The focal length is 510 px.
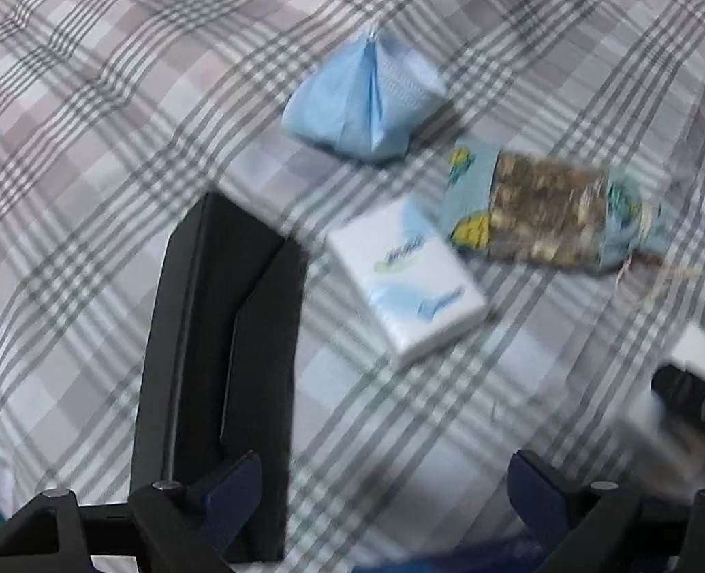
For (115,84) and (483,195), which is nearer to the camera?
(483,195)

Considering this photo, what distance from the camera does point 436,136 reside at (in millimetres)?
304

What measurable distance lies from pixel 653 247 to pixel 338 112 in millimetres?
186

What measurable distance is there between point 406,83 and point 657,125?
0.673ft

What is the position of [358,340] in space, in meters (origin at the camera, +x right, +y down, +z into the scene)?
(0.003, 0.026, 0.246)

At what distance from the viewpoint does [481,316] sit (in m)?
0.230

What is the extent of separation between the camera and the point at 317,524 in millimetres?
211

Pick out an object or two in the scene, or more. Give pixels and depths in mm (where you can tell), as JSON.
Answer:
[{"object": "drawstring pouch", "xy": [546, 217], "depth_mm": 245}, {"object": "blue tissue pack", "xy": [437, 571]}, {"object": "folded blue mask", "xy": [369, 101], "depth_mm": 271}, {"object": "long black folded case", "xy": [219, 374], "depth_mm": 200}]

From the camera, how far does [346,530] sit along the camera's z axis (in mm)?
210

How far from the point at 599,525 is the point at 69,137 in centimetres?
34.3

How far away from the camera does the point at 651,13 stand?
0.364 metres

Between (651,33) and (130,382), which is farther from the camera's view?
(651,33)

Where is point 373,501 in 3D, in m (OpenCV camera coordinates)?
(0.009, 0.096, 0.214)

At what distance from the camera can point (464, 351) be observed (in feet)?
0.796

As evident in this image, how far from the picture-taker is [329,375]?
0.239 meters

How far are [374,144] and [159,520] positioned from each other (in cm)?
23.0

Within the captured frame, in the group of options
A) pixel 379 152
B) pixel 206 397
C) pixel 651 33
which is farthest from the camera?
pixel 651 33

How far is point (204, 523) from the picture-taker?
99mm
